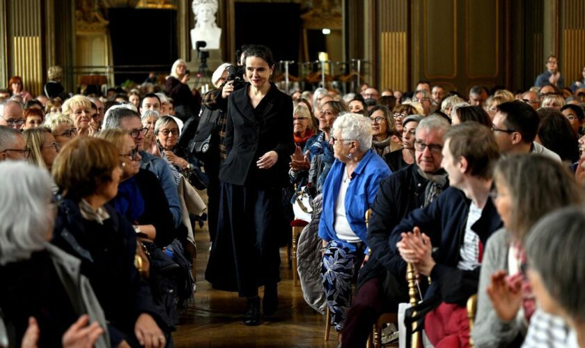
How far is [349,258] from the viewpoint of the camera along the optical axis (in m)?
5.06

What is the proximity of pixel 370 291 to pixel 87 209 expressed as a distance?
1517mm

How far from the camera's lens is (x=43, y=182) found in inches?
109

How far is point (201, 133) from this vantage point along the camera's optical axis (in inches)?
255

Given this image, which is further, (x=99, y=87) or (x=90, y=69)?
(x=90, y=69)

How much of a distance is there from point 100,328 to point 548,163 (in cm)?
140

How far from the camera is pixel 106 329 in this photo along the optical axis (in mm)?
3002

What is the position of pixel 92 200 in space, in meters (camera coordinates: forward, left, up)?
(3.31, 0.71, -0.09)

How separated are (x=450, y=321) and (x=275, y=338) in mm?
1913

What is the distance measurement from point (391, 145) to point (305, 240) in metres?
1.51

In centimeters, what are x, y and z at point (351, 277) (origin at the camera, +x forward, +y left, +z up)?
(505, -32, -56)

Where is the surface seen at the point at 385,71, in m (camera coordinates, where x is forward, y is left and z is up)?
(17.48, -1.73, 1.91)

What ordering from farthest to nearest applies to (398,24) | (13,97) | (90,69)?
(90,69), (398,24), (13,97)

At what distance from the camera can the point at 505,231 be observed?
3039mm

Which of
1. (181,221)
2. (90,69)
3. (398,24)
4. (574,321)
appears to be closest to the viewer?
(574,321)

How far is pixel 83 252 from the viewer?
3.21m

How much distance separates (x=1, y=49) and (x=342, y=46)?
399 inches

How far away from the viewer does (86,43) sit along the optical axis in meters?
25.0

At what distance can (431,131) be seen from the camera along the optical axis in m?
4.21

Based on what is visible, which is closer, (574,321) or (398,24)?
(574,321)

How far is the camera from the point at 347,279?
199 inches

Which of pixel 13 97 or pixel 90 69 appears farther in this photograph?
pixel 90 69

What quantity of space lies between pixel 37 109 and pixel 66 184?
430 cm
